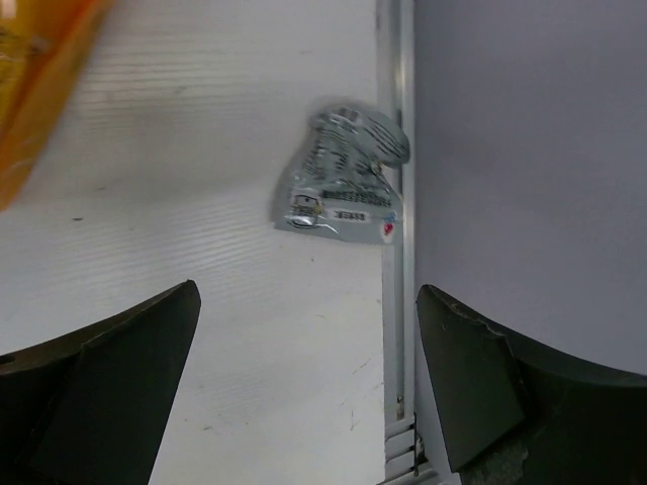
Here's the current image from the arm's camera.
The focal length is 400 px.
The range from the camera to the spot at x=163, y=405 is 11.8 centimetres.
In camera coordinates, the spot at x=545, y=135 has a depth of 21.3 centimetres.
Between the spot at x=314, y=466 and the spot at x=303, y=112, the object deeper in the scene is the spot at x=314, y=466.
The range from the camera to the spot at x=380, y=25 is 25.3 centimetres.
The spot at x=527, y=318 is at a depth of 25.2 centimetres.
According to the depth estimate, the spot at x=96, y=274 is 23.1 centimetres from the camera.
